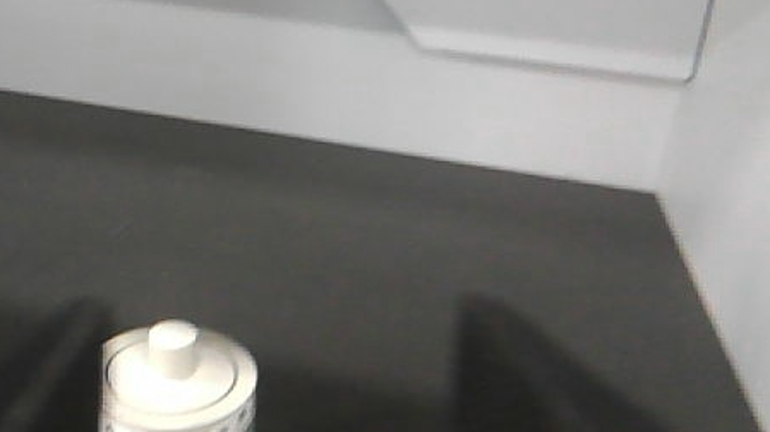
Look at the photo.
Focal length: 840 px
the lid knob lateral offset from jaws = Left: 50mm
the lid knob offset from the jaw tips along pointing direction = 238mm
